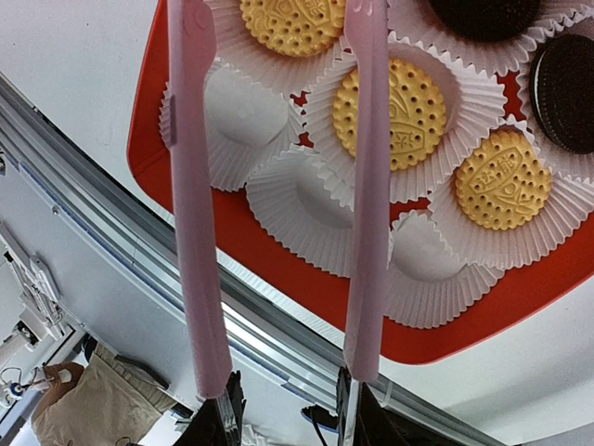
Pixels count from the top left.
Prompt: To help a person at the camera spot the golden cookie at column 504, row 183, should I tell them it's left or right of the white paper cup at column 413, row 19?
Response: right

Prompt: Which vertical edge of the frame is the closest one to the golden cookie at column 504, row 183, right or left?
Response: right

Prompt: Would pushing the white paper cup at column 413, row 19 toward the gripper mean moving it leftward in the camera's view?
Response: yes

